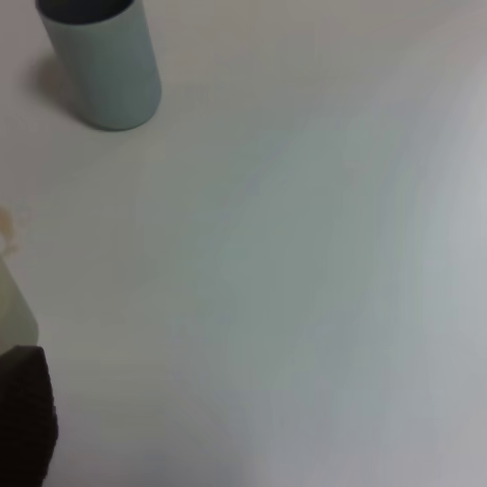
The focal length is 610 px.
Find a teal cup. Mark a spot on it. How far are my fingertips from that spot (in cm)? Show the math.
Where the fingertips would meet: at (316, 404), depth: about 12.0 cm
Teal cup: at (99, 38), depth: about 38.9 cm
Forward = object depth - fingertip depth = 38.9 - 12.0 = 26.9 cm
Right of the fingertips: about -12.6 cm
Down from the fingertips: about -16.3 cm
Total distance = sqrt(forward^2 + right^2 + down^2) = sqrt(26.9^2 + (-12.6)^2 + (-16.3)^2) = 33.9 cm
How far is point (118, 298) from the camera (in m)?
0.381
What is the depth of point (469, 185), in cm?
43.5
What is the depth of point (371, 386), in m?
0.344
